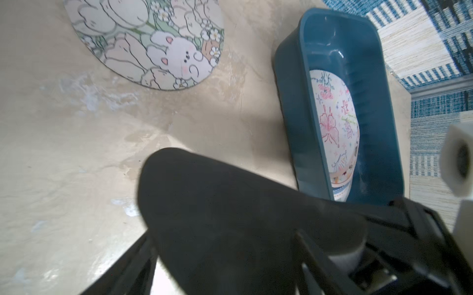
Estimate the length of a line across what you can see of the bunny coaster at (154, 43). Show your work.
True size ≈ 15.4 cm
Edges: (85, 45), (222, 45)
Size in pixels = 222 - 85 = 137 px
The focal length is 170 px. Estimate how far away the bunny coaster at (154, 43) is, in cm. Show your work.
Distance = focal length × true size / size in pixels = 170 × 15.4 / 137 = 19.1 cm
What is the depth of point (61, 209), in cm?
14.9
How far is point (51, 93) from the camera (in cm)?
15.0
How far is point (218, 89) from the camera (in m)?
0.228
